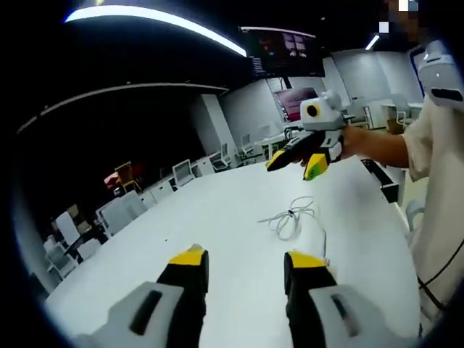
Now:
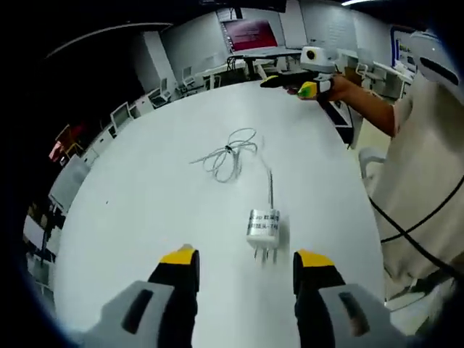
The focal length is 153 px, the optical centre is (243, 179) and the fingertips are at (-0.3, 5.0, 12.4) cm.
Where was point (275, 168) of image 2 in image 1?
[330, 230]
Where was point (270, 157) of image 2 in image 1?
[326, 221]
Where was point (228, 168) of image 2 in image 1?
[290, 229]
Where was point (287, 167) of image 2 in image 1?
[339, 228]
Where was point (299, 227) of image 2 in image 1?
[348, 276]
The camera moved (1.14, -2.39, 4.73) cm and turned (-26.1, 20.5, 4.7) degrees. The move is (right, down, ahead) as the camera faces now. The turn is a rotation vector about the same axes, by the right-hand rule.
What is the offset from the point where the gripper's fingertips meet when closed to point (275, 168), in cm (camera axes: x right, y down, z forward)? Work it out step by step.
Same point in image 1: (330, 230)
Lens distortion: too large to triangulate
Estimated depth ≈ 25.0 cm
Right of the camera ≈ 5.4 cm
Down from the camera ≈ -1.8 cm
Offset = (right, down, depth) − fingertips = (5.4, -1.8, 25.0) − (-0.3, 5.0, 12.4) = (5.7, -6.8, 12.6) cm
Would closing now pinch that exact spot? no
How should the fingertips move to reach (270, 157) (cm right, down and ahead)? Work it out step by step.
Same point in image 1: (326, 221)
Lens distortion: too large to triangulate
Estimated depth ≈ 26.9 cm
Right of the camera ≈ 4.9 cm
Down from the camera ≈ -3.9 cm
Offset = (right, down, depth) − fingertips = (4.9, -3.9, 26.9) − (-0.3, 5.0, 12.4) = (5.2, -8.9, 14.5) cm
Would closing now pinch that exact spot? no
